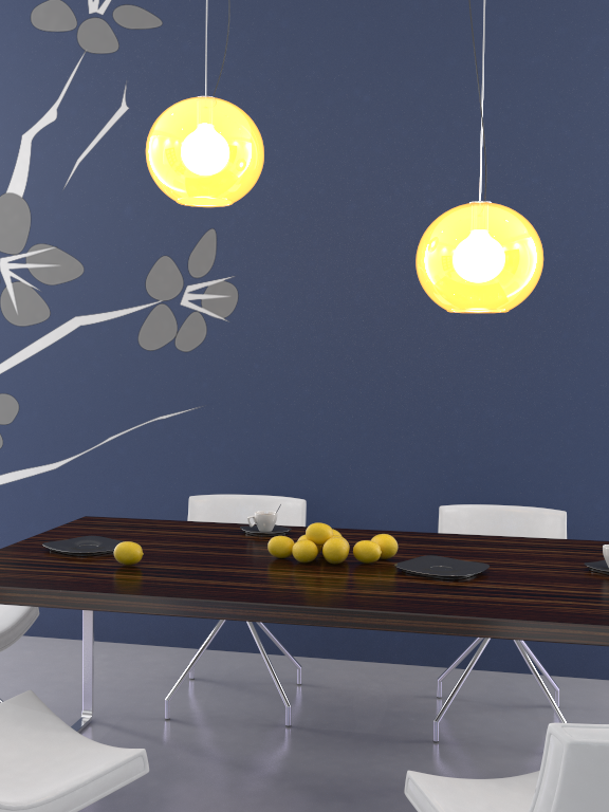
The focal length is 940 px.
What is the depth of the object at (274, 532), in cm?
325.1
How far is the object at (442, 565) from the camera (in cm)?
267.8
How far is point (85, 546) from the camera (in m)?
2.915
